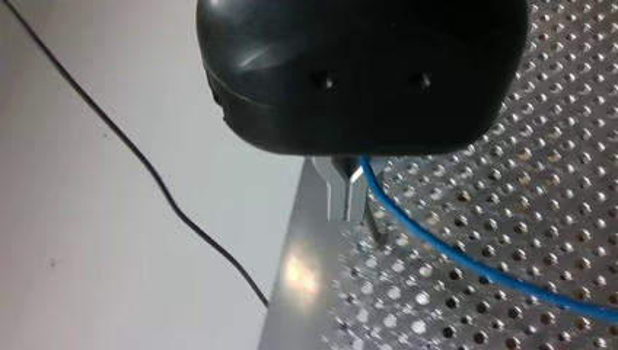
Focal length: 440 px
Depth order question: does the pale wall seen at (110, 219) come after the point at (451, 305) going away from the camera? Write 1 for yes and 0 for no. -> 1
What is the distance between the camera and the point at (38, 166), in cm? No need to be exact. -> 131 cm
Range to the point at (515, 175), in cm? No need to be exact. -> 33 cm
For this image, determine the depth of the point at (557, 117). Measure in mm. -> 341 mm
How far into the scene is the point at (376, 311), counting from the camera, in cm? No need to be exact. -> 32 cm
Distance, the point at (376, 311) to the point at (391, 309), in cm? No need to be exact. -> 1 cm
